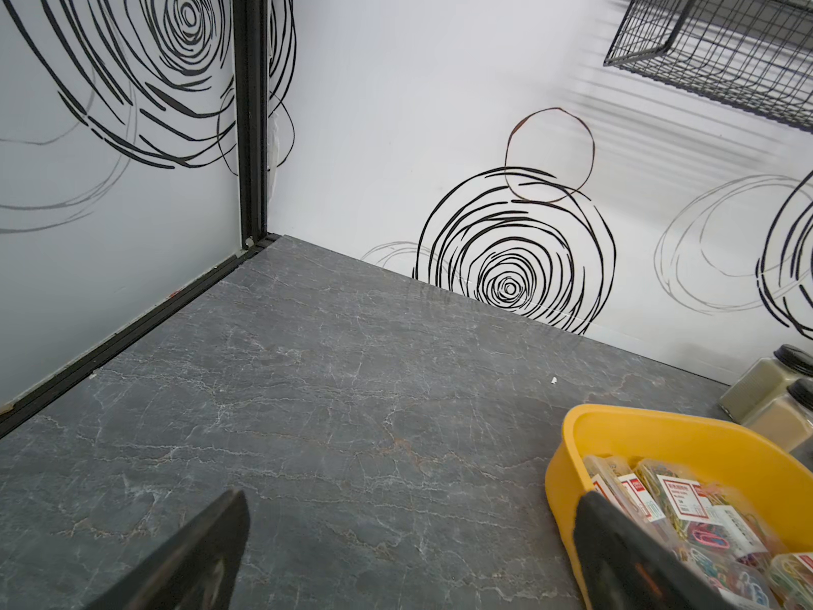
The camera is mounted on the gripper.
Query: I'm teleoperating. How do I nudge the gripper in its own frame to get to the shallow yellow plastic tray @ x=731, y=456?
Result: 32.0 centimetres right, 18.9 centimetres down, 17.9 centimetres forward
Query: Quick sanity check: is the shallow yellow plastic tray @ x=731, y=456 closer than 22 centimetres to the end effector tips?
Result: no
